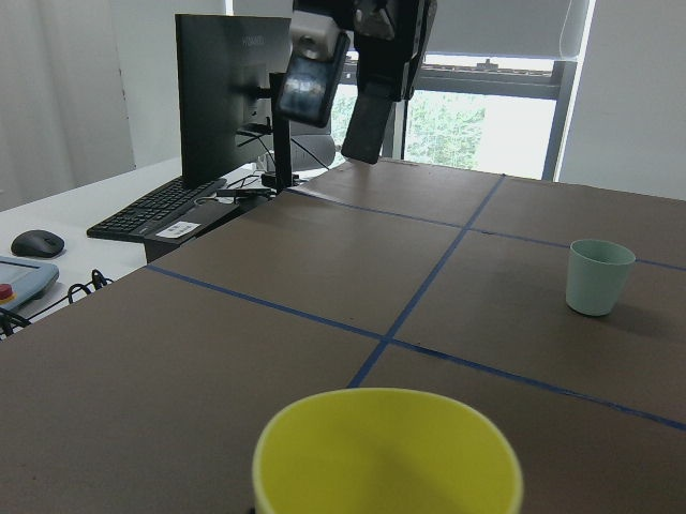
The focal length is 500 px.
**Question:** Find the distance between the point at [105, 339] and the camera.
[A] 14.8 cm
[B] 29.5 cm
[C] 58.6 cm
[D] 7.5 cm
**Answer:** C

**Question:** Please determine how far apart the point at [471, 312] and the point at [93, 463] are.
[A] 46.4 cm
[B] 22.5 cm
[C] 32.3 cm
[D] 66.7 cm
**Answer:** A

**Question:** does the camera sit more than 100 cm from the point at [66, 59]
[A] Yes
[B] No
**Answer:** A

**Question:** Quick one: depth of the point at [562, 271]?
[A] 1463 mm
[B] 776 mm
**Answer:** B

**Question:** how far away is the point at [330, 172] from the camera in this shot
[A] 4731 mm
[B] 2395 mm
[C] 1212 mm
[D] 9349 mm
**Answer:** C

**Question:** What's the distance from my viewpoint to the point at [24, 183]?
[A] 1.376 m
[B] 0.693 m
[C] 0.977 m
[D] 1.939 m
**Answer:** D

